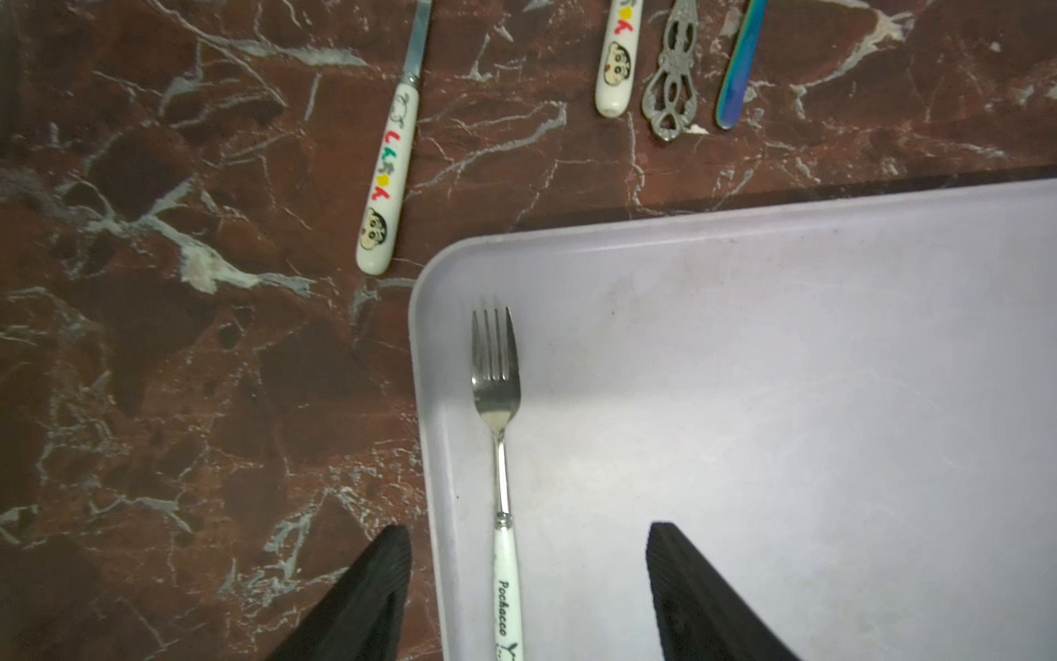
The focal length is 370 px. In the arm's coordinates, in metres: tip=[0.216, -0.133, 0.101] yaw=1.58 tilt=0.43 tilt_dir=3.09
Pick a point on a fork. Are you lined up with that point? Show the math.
Fork: at (497, 400)
Going straight down, the gripper lands at: (523, 429)
Gap right in the picture ≈ -0.013 m
Gap up in the picture ≈ 0.014 m
Picture right, in the arm's axes = (cos(yaw), sin(yaw)) = (cos(1.58), sin(1.58)) = (-0.009, 1.000)
Picture up, in the arm's axes = (-sin(yaw), cos(yaw)) = (-1.000, -0.009)
Move = gap right × picture right + gap up × picture up = -0.013 × (-0.009, 1.000) + 0.014 × (-1.000, -0.009) = (-0.014, -0.013) m
New position = tip + move = (0.216, -0.133) + (-0.014, -0.013) = (0.202, -0.146) m
Length of the move = √((-0.014)² + (-0.013)²) = 0.019 m
Lined up (within 0.02 m)? 0.019 < 0.02, so yes
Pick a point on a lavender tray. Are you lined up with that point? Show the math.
Lavender tray: at (801, 372)
Going straight down, the gripper lands at: (523, 429)
Gap right in the picture ≈ 0.136 m
Gap up in the picture ≈ 0.027 m
Picture right, in the arm's axes = (cos(yaw), sin(yaw)) = (cos(1.58), sin(1.58)) = (-0.009, 1.000)
Picture up, in the arm's axes = (-sin(yaw), cos(yaw)) = (-1.000, -0.009)
Move = gap right × picture right + gap up × picture up = 0.136 × (-0.009, 1.000) + 0.027 × (-1.000, -0.009) = (-0.028, 0.136) m
New position = tip + move = (0.216, -0.133) + (-0.028, 0.136) = (0.188, 0.003) m
Length of the move = √((-0.028)² + 0.136²) = 0.139 m
Lined up (within 0.02 m)? 0.139 ≥ 0.02, so no
